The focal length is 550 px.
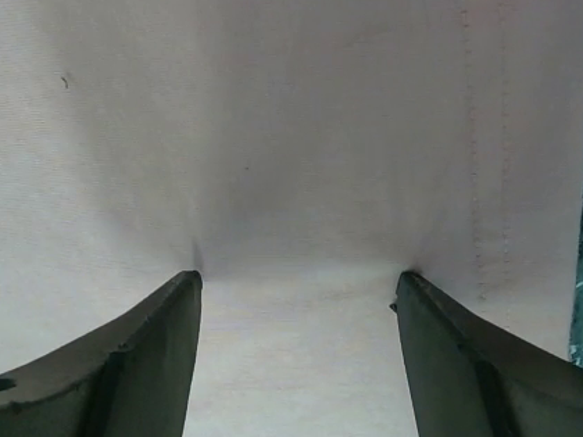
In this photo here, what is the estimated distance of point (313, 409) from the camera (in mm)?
192

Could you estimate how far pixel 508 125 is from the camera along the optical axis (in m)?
0.12

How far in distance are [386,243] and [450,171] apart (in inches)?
1.05

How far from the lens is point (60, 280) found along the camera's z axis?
0.17 meters

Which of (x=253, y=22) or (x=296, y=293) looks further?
(x=296, y=293)

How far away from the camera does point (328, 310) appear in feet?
0.53

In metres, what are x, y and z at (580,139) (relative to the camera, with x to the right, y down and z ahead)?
(0.064, -0.018, 0.119)

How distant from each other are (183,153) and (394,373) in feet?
0.32

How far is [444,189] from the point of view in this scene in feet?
0.43

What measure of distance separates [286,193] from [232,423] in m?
0.11

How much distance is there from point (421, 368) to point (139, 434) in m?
0.06

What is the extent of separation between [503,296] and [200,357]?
0.10 metres

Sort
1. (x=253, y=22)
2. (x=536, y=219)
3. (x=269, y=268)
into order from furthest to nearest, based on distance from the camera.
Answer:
1. (x=269, y=268)
2. (x=536, y=219)
3. (x=253, y=22)

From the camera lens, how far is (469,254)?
14.2cm

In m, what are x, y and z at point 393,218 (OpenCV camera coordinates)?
(0.026, 0.000, 0.138)

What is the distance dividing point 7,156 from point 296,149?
75mm

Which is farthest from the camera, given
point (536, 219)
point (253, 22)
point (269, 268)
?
point (269, 268)

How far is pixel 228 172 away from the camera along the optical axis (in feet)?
0.45

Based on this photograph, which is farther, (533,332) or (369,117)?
(533,332)

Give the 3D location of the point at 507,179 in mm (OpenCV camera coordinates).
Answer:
(51, -9, 127)

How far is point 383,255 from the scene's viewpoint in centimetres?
14.6

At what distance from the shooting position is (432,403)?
114 mm

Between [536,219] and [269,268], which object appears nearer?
[536,219]
